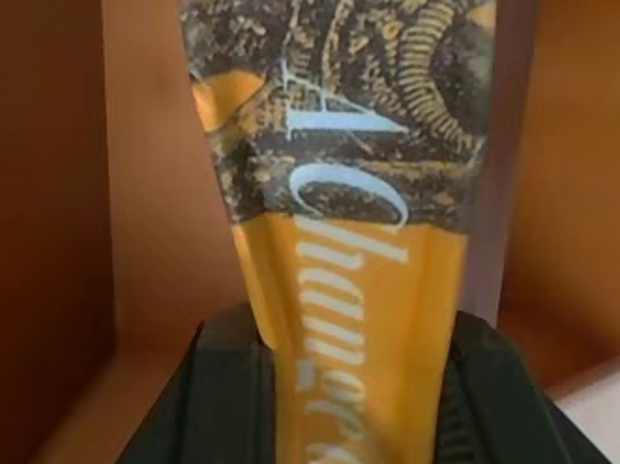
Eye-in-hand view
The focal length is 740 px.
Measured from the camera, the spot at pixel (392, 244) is 2.8 inches away.
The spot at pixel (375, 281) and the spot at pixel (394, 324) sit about 0.2 inches from each other.
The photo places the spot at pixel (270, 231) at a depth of 2.9 inches.
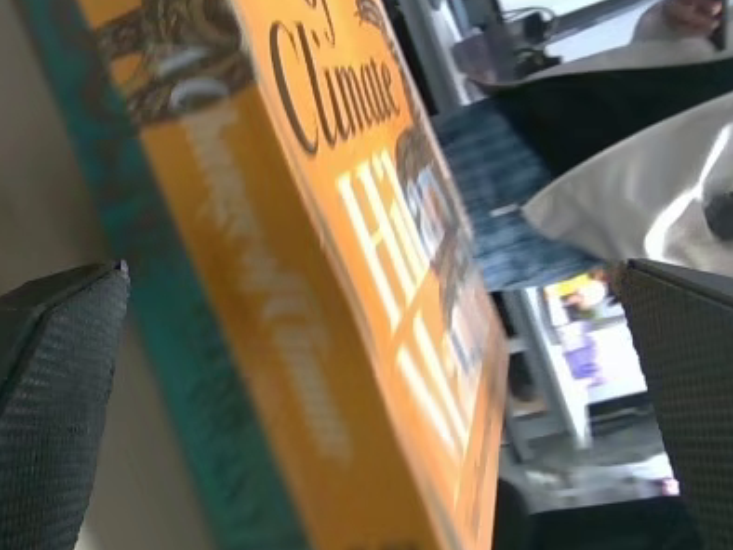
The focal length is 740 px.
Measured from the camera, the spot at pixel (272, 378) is 5.7 inches away.
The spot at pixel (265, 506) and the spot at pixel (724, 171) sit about 34.5 inches from each other.
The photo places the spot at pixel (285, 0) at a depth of 6.2 inches.
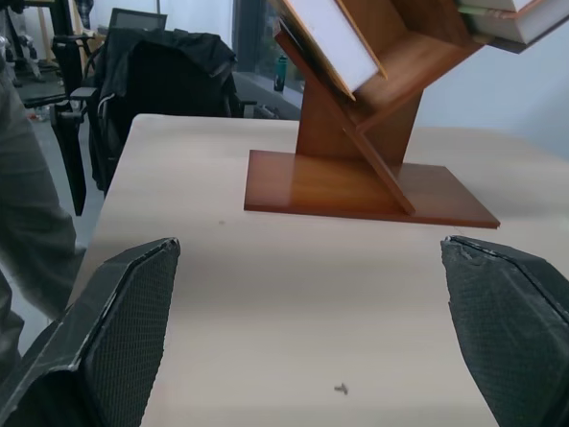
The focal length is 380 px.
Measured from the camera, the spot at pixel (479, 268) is 3.3 inches away.
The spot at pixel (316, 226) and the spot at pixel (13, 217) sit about 29.4 inches from each other.
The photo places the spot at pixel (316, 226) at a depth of 16.1 inches.
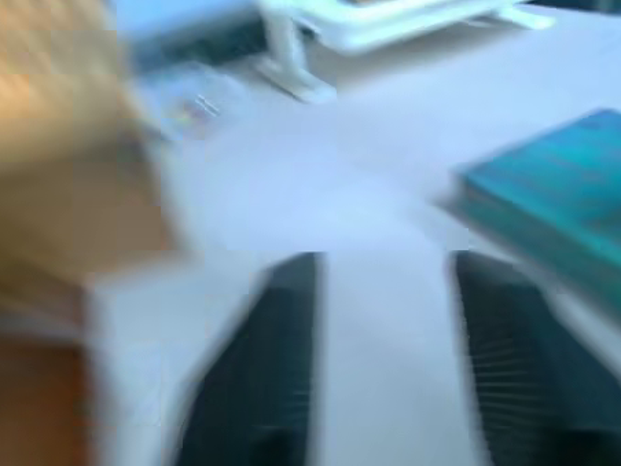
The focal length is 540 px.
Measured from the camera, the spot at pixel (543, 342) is 2.7 inches away.
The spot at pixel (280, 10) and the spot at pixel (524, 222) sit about 17.3 inches from each other.
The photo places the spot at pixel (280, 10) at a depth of 25.8 inches.
